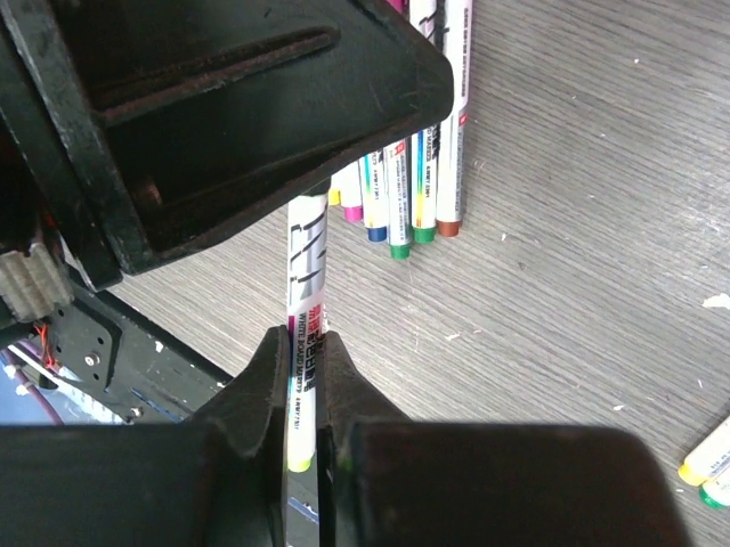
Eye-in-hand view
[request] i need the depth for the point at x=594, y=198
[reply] 0.203 m.
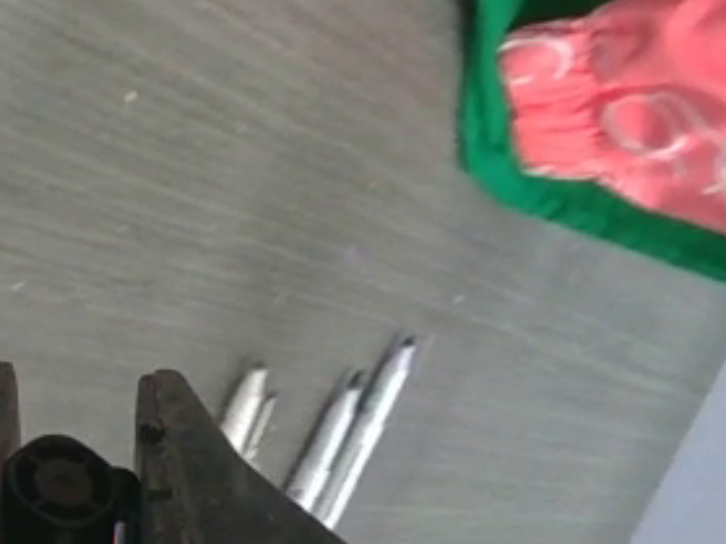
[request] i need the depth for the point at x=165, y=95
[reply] 0.275 m.
